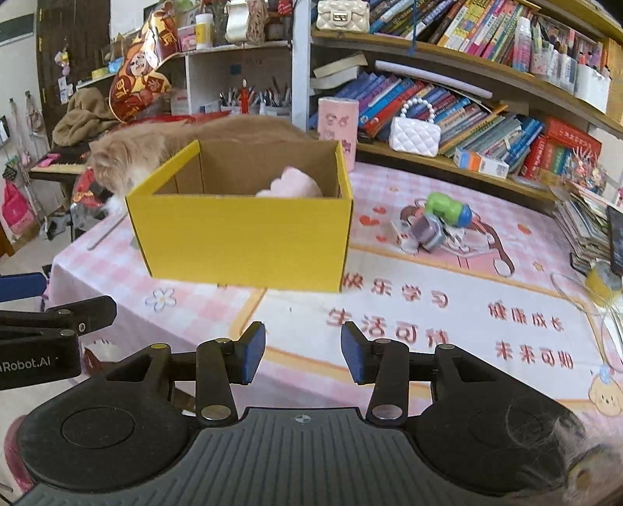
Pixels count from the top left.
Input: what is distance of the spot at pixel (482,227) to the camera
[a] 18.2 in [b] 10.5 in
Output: [a]
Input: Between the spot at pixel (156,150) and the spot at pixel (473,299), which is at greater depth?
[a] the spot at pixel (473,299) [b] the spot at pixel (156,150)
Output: [b]
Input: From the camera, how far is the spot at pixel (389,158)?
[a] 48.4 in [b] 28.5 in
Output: [b]
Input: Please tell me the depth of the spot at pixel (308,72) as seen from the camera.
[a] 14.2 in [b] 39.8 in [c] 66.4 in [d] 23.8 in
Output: [d]
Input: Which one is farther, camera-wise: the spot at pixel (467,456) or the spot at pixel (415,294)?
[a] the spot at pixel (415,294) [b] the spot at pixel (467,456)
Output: [a]
